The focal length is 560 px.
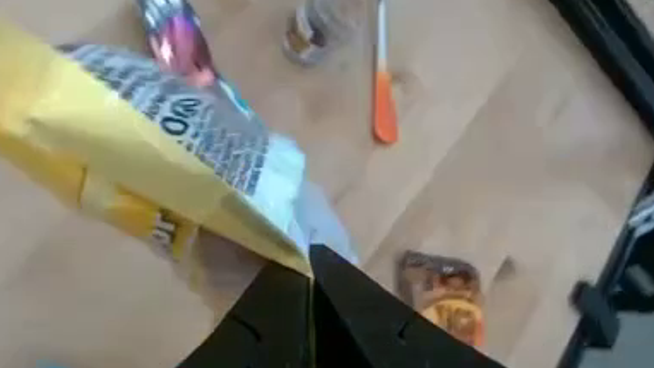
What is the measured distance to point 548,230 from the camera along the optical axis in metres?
0.509

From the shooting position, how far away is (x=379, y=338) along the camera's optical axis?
7.0 centimetres

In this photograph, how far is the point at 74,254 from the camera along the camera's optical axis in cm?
29.5

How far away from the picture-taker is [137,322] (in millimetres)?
307

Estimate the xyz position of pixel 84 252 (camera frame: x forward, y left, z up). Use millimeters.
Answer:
(298, 137, -39)

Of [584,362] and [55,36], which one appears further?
[584,362]

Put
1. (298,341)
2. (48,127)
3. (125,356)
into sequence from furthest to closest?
(125,356), (48,127), (298,341)

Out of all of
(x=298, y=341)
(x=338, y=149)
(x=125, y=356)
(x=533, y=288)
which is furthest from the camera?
(x=533, y=288)

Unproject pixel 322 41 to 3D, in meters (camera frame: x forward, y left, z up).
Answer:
(0.373, 0.004, 0.095)

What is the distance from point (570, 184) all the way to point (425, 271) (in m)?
0.202

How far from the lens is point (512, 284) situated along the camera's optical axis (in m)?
0.473

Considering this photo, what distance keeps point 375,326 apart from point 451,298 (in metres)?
0.360

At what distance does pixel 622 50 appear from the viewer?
0.604 metres

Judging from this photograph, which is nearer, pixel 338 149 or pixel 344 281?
pixel 344 281

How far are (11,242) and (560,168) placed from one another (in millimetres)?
460

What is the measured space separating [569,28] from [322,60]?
316 mm

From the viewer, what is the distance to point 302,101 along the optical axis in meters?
0.399

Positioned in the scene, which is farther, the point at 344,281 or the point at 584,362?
the point at 584,362

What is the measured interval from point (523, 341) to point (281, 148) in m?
0.403

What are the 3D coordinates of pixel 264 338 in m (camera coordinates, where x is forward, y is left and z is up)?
(0.068, 0.008, -0.019)

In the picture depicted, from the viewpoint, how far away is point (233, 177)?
101 mm

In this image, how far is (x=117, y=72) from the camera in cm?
10.6
